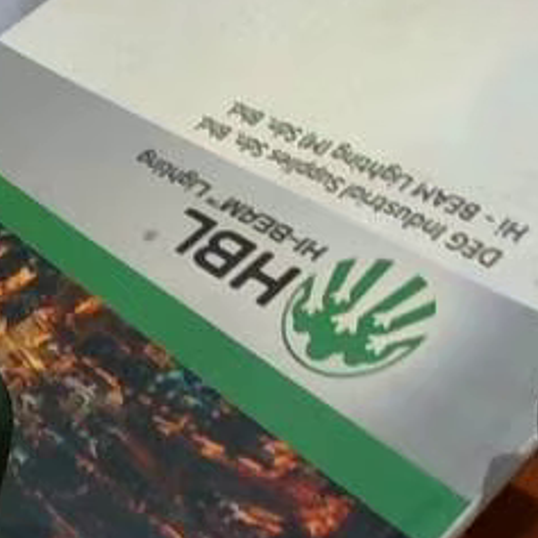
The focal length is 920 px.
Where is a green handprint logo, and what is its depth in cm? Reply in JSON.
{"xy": [339, 337], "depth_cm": 15.6}
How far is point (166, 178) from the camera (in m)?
0.200
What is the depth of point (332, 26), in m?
0.213
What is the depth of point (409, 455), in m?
0.137
